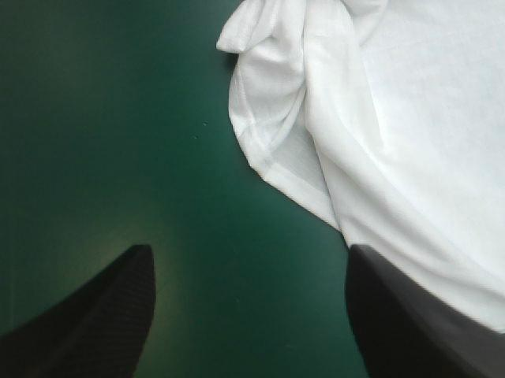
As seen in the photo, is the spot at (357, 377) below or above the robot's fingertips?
In the photo, the spot at (357, 377) is below the robot's fingertips.
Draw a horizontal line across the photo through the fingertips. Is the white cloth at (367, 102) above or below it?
The white cloth at (367, 102) appears above the fingertips in the photo.
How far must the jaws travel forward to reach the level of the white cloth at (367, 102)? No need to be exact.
20 cm.
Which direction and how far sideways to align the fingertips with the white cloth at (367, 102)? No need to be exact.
Just about 9 cm right.
